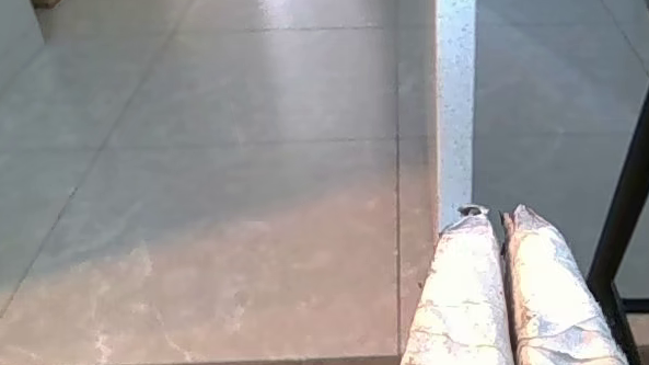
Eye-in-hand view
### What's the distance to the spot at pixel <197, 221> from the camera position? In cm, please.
131.7

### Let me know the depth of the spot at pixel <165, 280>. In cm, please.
118.4

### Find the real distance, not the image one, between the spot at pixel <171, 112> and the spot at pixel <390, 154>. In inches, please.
20.7

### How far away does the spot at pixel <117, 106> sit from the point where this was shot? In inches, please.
67.8

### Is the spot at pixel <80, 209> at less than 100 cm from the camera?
No.

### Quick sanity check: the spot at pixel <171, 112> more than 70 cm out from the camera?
Yes.

